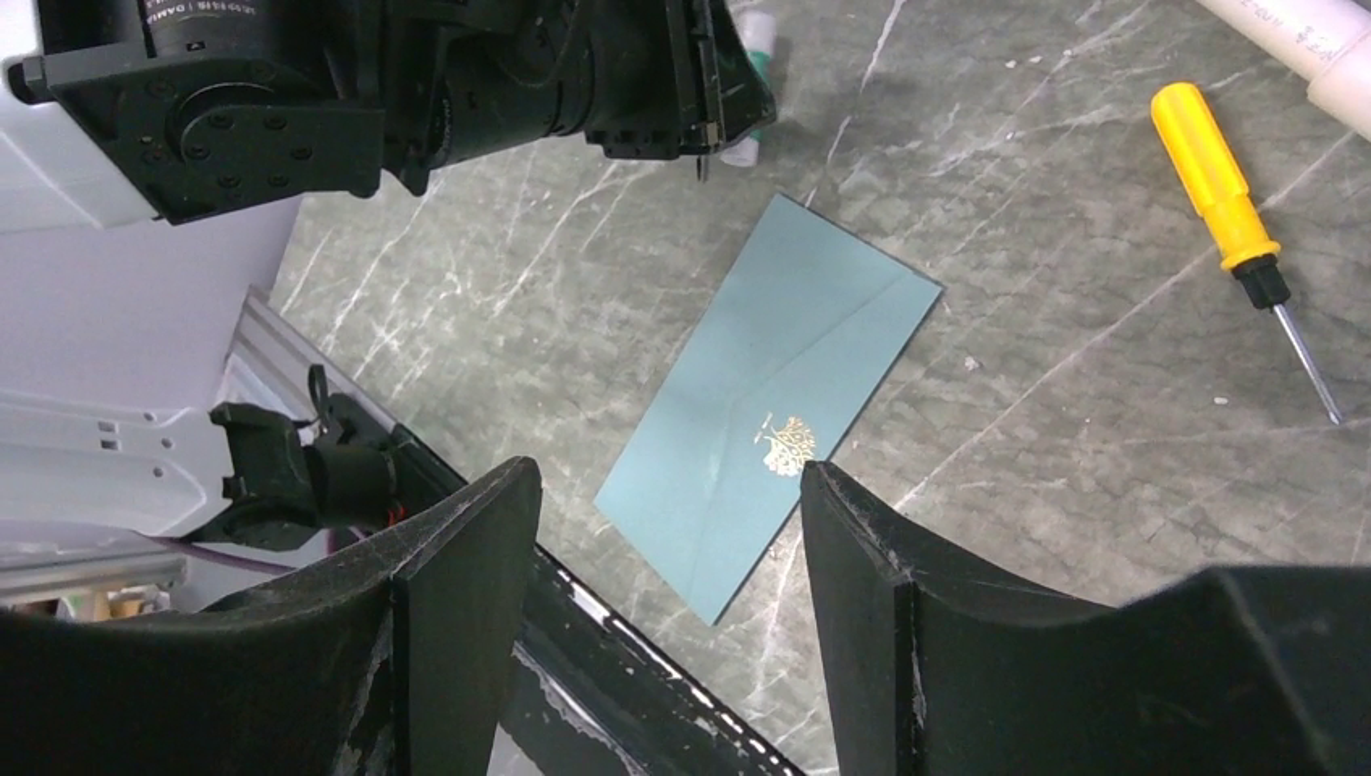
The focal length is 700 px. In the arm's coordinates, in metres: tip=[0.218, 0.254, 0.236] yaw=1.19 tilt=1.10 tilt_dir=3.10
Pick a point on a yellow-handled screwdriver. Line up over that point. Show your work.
Yellow-handled screwdriver: at (1187, 128)
Where the gripper would land: (946, 474)
Offset right in the image ≈ 0.106 m
Offset up in the image ≈ 0.138 m
Image right, in the arm's axes = (cos(yaw), sin(yaw)) = (cos(1.19), sin(1.19)) = (0.372, 0.928)
Image up, in the arm's axes = (-sin(yaw), cos(yaw)) = (-0.928, 0.372)
Move = offset right · image right + offset up · image up = 0.106 · (0.372, 0.928) + 0.138 · (-0.928, 0.372) = (-0.089, 0.150) m
Goal = tip + move = (0.218, 0.254) + (-0.089, 0.150) = (0.129, 0.404) m
Length of the move = √((-0.089)² + 0.150²) = 0.174 m
Lined up before moving (within 0.02 m)? 0.174 ≥ 0.02, so no
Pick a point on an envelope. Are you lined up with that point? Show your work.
Envelope: at (820, 306)
Where the gripper would land: (946, 474)
Offset right in the image ≈ -0.059 m
Offset up in the image ≈ 0.088 m
Image right, in the arm's axes = (cos(yaw), sin(yaw)) = (cos(1.19), sin(1.19)) = (0.372, 0.928)
Image up, in the arm's axes = (-sin(yaw), cos(yaw)) = (-0.928, 0.372)
Move = offset right · image right + offset up · image up = -0.059 · (0.372, 0.928) + 0.088 · (-0.928, 0.372) = (-0.104, -0.022) m
Goal = tip + move = (0.218, 0.254) + (-0.104, -0.022) = (0.114, 0.232) m
Length of the move = √((-0.104)² + (-0.022)²) = 0.106 m
Lined up (within 0.02 m)? 0.106 ≥ 0.02, so no
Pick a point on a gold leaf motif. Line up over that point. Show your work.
Gold leaf motif: at (793, 437)
Where the gripper would land: (946, 474)
Offset right in the image ≈ -0.078 m
Offset up in the image ≈ 0.019 m
Image right, in the arm's axes = (cos(yaw), sin(yaw)) = (cos(1.19), sin(1.19)) = (0.372, 0.928)
Image up, in the arm's axes = (-sin(yaw), cos(yaw)) = (-0.928, 0.372)
Move = offset right · image right + offset up · image up = -0.078 · (0.372, 0.928) + 0.019 · (-0.928, 0.372) = (-0.047, -0.065) m
Goal = tip + move = (0.218, 0.254) + (-0.047, -0.065) = (0.171, 0.189) m
Length of the move = √((-0.047)² + (-0.065)²) = 0.080 m
Lined up before moving (within 0.02 m)? 0.080 ≥ 0.02, so no
